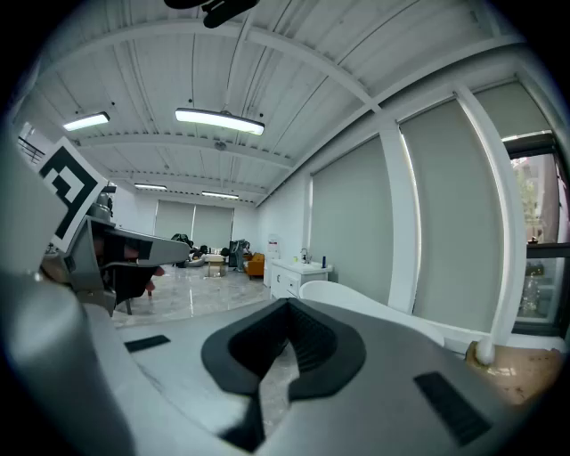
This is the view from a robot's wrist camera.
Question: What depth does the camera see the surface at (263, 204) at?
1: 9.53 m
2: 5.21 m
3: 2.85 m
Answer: 2

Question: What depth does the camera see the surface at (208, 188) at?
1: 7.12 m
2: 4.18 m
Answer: 2

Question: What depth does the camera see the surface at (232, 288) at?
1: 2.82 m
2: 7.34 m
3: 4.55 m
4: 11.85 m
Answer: 1

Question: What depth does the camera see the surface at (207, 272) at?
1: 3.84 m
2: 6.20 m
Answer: 1

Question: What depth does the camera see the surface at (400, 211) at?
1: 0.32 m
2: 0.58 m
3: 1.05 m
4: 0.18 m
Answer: 3

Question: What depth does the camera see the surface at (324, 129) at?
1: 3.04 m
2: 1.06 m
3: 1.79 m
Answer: 3

